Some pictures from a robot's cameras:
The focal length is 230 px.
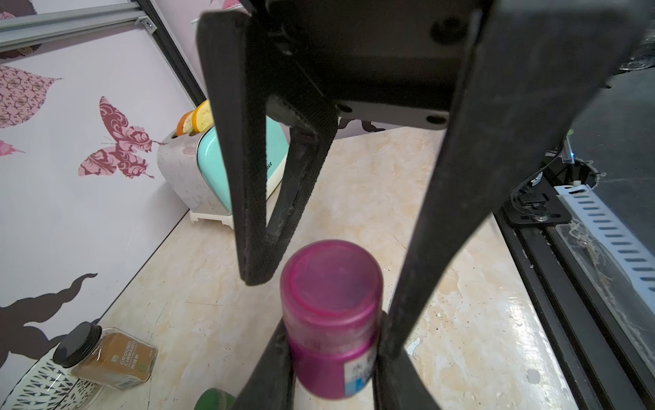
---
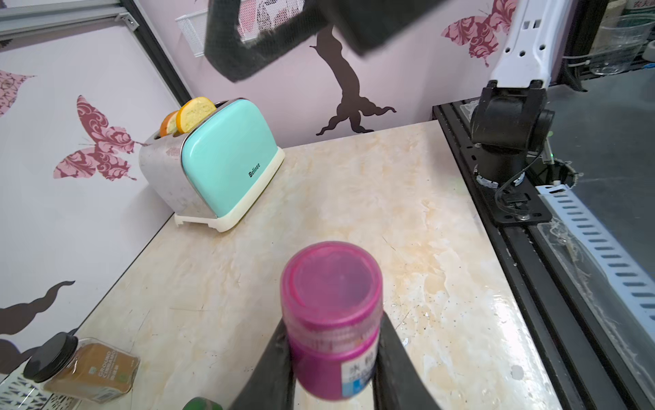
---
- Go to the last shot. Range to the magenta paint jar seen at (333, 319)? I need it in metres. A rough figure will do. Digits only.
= 0.06
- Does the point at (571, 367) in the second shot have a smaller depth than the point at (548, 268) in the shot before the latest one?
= yes
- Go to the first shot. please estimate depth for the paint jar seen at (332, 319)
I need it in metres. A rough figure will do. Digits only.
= 0.06
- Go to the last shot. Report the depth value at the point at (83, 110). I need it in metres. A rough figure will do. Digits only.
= 0.50
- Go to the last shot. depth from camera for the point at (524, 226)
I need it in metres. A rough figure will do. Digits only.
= 0.33
